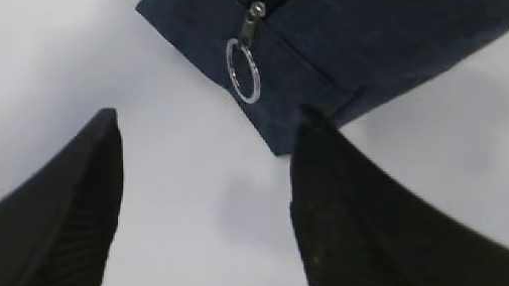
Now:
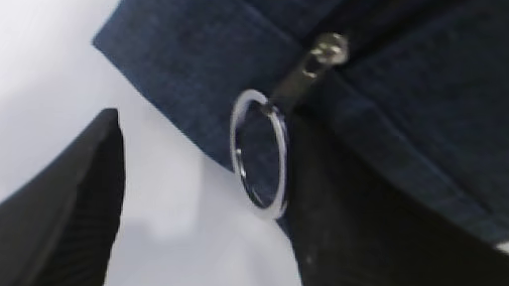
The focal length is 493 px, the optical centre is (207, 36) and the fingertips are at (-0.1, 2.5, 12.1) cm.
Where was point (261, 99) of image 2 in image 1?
[236, 41]
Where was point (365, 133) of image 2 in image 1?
[278, 52]
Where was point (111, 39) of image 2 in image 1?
[148, 6]
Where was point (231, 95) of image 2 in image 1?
[218, 37]
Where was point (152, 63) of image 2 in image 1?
[173, 18]
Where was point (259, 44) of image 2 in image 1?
[226, 6]
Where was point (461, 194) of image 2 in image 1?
[323, 79]
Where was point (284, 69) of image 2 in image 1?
[240, 21]
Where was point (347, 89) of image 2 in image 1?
[267, 29]
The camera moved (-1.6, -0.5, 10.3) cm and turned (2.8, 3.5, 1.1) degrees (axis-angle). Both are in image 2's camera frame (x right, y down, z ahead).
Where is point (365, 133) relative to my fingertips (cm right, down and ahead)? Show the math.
Same point in image 1: (278, 52)
Lens distortion: small
Without the rotation = (278, 52) rotated by (-2.8, -3.5, -1.1) degrees = (248, 75)
Parallax in x = 248 - 365 = -117 px
Pixels from centre = 248 - 207 = 41 px
Depth = (focal length * move right - pixels from centre * move ahead) / parallax = (493 * (-1.6) - 41 * 10.3) / (-117) = (-788.8 - 422.3) / (-117) = -1211.1 / (-117) = 10.4 cm
Right of the camera = (x - centre x) * depth / focal length = (365 - 207) * 10.4 / 493 = 3.3 cm
Down from the camera = (y - centre y) * depth / focal length = (133 - 36) * 10.4 / 493 = 2.0 cm
From the fingertips = (right, down, depth) - fingertips = (3.3, 2.0, 10.4) - (-0.1, 2.5, 12.1) = (3.4, -0.5, -1.7) cm
Between the fingers? maybe
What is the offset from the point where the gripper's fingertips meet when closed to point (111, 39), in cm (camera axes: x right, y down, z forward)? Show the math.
Same point in image 1: (148, 6)
Lens distortion: small, but the point shifts too little to triangulate reliably
Estimated depth: about 16.0 cm
Right of the camera = (x - centre x) * depth / focal length = (111 - 207) * 16.0 / 493 = -3.1 cm
Down from the camera = (y - centre y) * depth / focal length = (39 - 36) * 16.0 / 493 = 0.1 cm
From the fingertips = (right, down, depth) - fingertips = (-3.1, 0.1, 16.0) - (-0.1, 2.5, 12.1) = (-3.0, -2.4, 3.9) cm
Between the fingers? no
